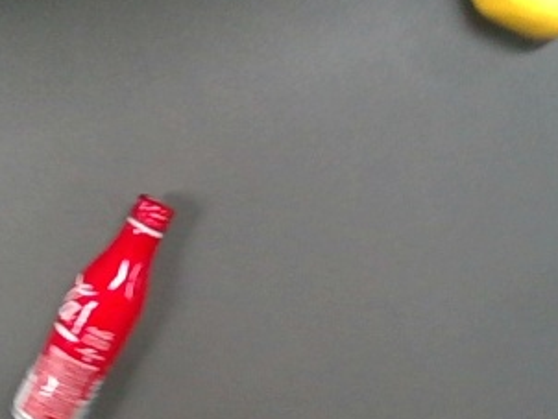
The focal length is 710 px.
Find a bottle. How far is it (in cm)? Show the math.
Pixel: (100, 311)
Opposite edges: (65, 301), (128, 333)
Apparent span = √((128 - 65)² + (333 - 301)²) = 71 px
Actual span ≈ 4.8 cm
Distance = focal length · actual span / apparent span = 710 · 4.8 / 71 = 48.0 cm
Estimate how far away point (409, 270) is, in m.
0.523
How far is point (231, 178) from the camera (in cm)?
51.2
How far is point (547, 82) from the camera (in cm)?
49.6
